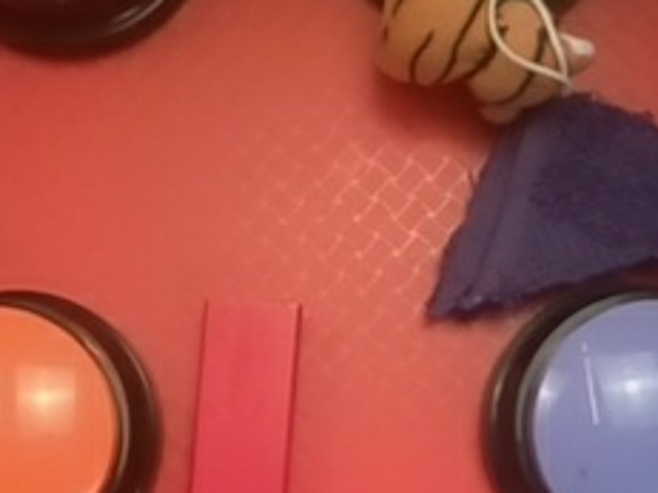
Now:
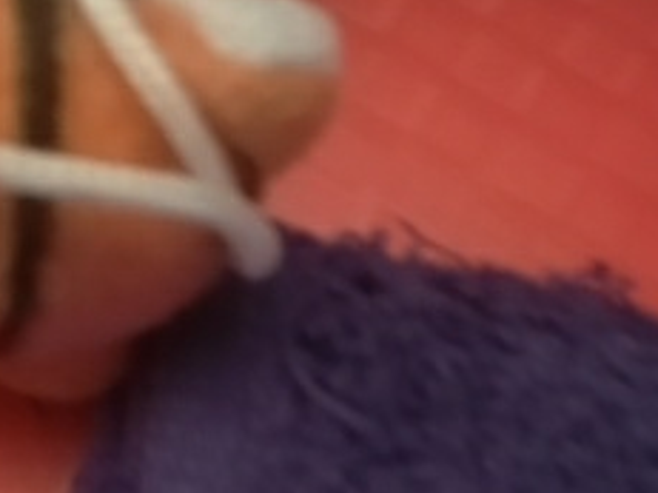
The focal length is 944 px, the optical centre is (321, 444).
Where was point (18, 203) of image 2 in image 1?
[529, 72]
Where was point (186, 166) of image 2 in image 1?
[560, 70]
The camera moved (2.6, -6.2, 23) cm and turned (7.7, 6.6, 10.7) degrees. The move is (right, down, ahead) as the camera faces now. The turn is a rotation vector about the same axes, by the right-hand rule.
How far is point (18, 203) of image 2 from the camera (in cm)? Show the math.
In image 1: (529, 72)
Lens distortion: small
Corrected for the turn = (529, 72) rotated by (-7.7, -6.6, -10.7) degrees = (355, 196)
Parallax in x = 355 - 18 = 337 px
Pixels from centre = 355 - 321 = 34 px
Depth = (focal length * move right - pixels from centre * move ahead) / parallax = (944 * 2.6 - 34 * 23) / 337 = (2454.4 - 782) / 337 = 1672.4 / 337 = 5.0 cm
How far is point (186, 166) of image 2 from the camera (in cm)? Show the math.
In image 1: (560, 70)
Lens distortion: small
Corrected for the turn = (560, 70) rotated by (-7.7, -6.6, -10.7) degrees = (383, 190)
Parallax in x = 383 - 186 = 197 px
Pixels from centre = 383 - 321 = 62 px
Depth = (focal length * move right - pixels from centre * move ahead) / parallax = (944 * 2.6 - 62 * 23) / 197 = (2454.4 - 1426) / 197 = 1028.4 / 197 = 5.2 cm
